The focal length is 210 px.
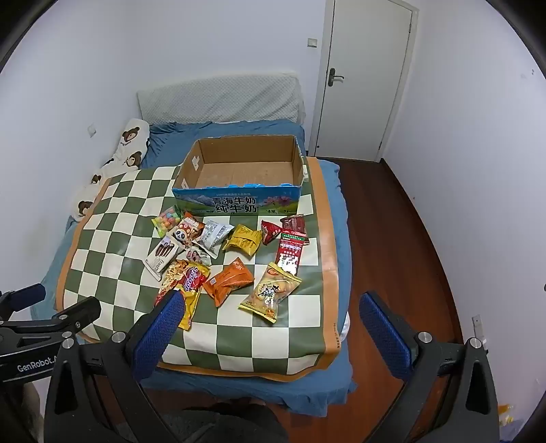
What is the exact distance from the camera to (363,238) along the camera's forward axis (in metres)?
1.544

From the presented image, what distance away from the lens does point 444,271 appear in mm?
1277

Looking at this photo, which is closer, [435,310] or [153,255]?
[153,255]

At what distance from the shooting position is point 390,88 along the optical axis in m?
1.446

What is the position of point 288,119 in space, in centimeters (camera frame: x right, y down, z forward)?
(15.0, -99.0, 169.2)

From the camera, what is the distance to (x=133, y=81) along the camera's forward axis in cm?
122.5

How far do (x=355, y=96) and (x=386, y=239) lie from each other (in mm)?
1343

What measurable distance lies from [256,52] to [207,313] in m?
1.835

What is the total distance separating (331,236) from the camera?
52.2 centimetres

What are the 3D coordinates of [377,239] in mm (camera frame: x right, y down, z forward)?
(846, 72, 1536)

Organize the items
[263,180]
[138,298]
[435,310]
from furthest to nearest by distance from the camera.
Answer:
[435,310] → [263,180] → [138,298]

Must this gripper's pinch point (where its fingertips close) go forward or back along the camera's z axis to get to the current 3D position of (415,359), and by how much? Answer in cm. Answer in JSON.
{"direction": "back", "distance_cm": 6.3}

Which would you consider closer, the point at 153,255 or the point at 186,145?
the point at 153,255

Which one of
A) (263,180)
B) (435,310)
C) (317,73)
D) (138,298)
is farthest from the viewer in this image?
(317,73)

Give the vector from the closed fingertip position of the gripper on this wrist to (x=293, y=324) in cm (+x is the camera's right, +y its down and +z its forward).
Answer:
(4.5, 16.4, 28.7)

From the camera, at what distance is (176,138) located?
1.485m

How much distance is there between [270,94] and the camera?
153.2cm

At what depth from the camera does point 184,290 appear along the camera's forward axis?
17.14 inches

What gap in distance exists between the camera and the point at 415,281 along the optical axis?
1.313 m

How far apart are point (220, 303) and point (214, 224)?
20.2 cm

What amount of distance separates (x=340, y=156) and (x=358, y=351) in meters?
1.946

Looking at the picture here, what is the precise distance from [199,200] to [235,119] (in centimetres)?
151.1

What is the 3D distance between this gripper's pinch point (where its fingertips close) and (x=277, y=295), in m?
0.316

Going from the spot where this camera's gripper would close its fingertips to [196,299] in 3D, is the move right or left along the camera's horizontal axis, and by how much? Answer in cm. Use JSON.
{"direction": "left", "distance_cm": 17.2}

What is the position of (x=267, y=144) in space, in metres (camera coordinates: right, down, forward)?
(-0.015, -0.277, 0.639)

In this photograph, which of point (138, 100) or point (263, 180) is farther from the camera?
point (138, 100)

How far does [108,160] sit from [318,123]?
1.900m
